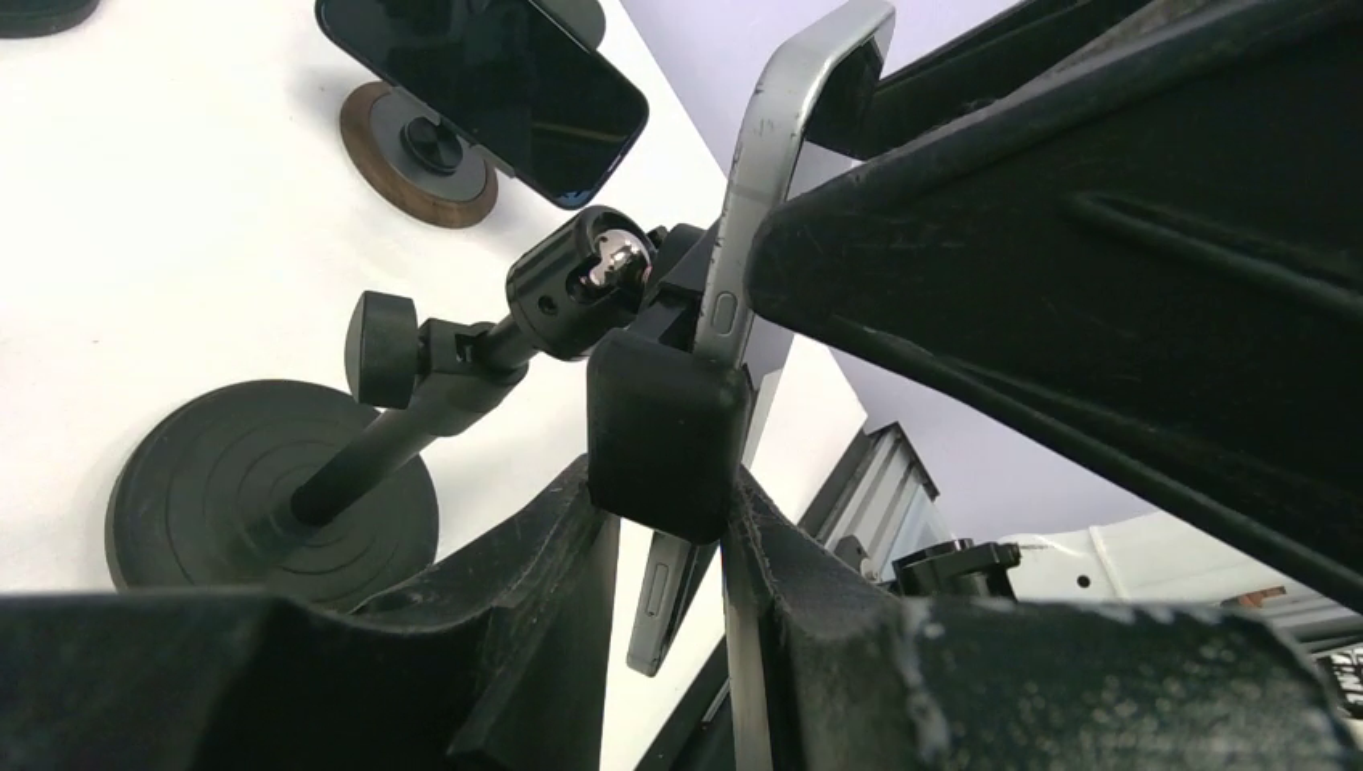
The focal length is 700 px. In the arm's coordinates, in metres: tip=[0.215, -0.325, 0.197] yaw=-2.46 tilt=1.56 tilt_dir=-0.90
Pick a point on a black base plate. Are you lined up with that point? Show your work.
Black base plate: at (201, 526)
Where the gripper would land if it went straight down: (307, 658)
Error right in the picture ≈ -0.052 m
Error up in the picture ≈ 0.028 m
Picture right, in the arm's axes = (cos(yaw), sin(yaw)) = (cos(-2.46), sin(-2.46)) = (-0.777, -0.630)
Picture up, in the arm's axes = (-sin(yaw), cos(yaw)) = (0.630, -0.777)
Move = error right · picture right + error up · picture up = -0.052 · (-0.777, -0.630) + 0.028 · (0.630, -0.777) = (0.058, 0.011) m
Target = tip + move = (0.215, -0.325) + (0.058, 0.011) = (0.273, -0.314) m
Distance to move = √(0.058² + 0.011²) = 0.059 m
Lined up (within 0.02 m)? 0.059 ≥ 0.02, so no
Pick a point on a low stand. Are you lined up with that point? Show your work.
Low stand: at (428, 172)
Where the gripper would land if it went straight down: (307, 658)
Error right in the picture ≈ -0.029 m (measured parallel to the ground, though from here the point appears right of the landing spot)
Error up in the picture ≈ 0.254 m
Picture right, in the arm's axes = (cos(yaw), sin(yaw)) = (cos(-2.46), sin(-2.46)) = (-0.777, -0.630)
Picture up, in the arm's axes = (-sin(yaw), cos(yaw)) = (0.630, -0.777)
Move = error right · picture right + error up · picture up = -0.029 · (-0.777, -0.630) + 0.254 · (0.630, -0.777) = (0.183, -0.179) m
Target = tip + move = (0.215, -0.325) + (0.183, -0.179) = (0.398, -0.504) m
Distance to move = √(0.183² + (-0.179)²) = 0.256 m
Lined up (within 0.02 m)? 0.256 ≥ 0.02, so no
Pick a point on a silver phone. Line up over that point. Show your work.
Silver phone: at (854, 31)
Where the gripper would land if it went straight down: (307, 658)
Error right in the picture ≈ -0.041 m (measured parallel to the ground, though from here the point appears right of the landing spot)
Error up in the picture ≈ 0.019 m
Picture right, in the arm's axes = (cos(yaw), sin(yaw)) = (cos(-2.46), sin(-2.46)) = (-0.777, -0.630)
Picture up, in the arm's axes = (-sin(yaw), cos(yaw)) = (0.630, -0.777)
Move = error right · picture right + error up · picture up = -0.041 · (-0.777, -0.630) + 0.019 · (0.630, -0.777) = (0.044, 0.011) m
Target = tip + move = (0.215, -0.325) + (0.044, 0.011) = (0.259, -0.314) m
Distance to move = √(0.044² + 0.011²) = 0.045 m
Already lined up (within 0.02 m)? 0.045 ≥ 0.02, so no
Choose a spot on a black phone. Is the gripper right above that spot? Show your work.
Black phone: at (484, 60)
Where the gripper would land if it went straight down: (307, 658)
Error right in the picture ≈ -0.042 m (measured parallel to the ground, though from here the point appears right of the landing spot)
Error up in the picture ≈ 0.251 m
Picture right, in the arm's axes = (cos(yaw), sin(yaw)) = (cos(-2.46), sin(-2.46)) = (-0.777, -0.630)
Picture up, in the arm's axes = (-sin(yaw), cos(yaw)) = (0.630, -0.777)
Move = error right · picture right + error up · picture up = -0.042 · (-0.777, -0.630) + 0.251 · (0.630, -0.777) = (0.191, -0.169) m
Target = tip + move = (0.215, -0.325) + (0.191, -0.169) = (0.406, -0.494) m
Distance to move = √(0.191² + (-0.169)²) = 0.255 m
Lined up (within 0.02 m)? 0.255 ≥ 0.02, so no
